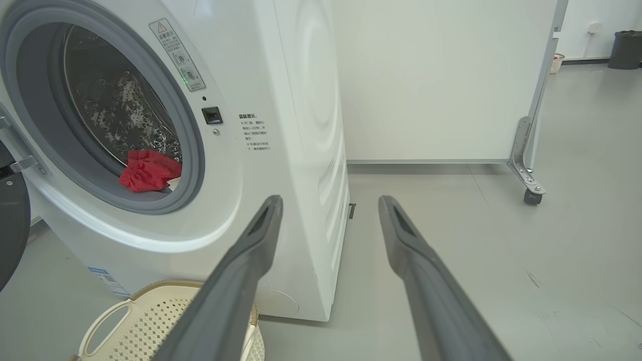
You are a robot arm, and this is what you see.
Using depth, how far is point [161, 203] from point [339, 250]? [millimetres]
Straight-line distance, point [161, 203] to point [339, 250]: 414 millimetres.
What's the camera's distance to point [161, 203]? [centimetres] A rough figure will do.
The camera sees point [161, 203] at a depth of 41 centimetres.
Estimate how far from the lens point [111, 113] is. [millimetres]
Relative to the camera, point [111, 113] sits at a depth of 449 millimetres.
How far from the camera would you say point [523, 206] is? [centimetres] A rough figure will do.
The range from the camera to point [523, 206] is 75 centimetres.
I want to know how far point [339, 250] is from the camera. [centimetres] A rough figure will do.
Looking through the camera, point [339, 250] is about 64 centimetres away.
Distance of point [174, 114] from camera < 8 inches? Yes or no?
No
